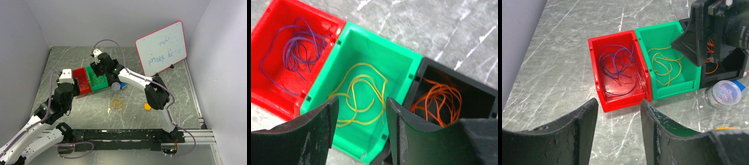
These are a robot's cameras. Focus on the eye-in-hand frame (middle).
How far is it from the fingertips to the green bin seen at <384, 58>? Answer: 11.6cm
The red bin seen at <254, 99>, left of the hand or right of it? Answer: left
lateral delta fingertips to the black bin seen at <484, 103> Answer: 17.3cm right
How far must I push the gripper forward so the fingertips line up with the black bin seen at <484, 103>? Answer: 3.2cm
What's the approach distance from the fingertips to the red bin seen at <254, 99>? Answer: 4.9cm
